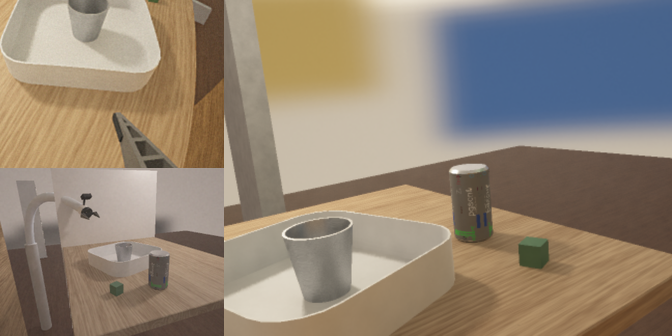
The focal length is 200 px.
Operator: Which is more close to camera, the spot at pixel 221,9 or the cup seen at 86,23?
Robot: cup seen at 86,23
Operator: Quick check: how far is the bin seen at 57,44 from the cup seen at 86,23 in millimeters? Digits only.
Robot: 89
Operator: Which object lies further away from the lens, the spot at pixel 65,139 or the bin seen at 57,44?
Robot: bin seen at 57,44
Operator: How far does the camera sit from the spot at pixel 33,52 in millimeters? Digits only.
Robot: 396
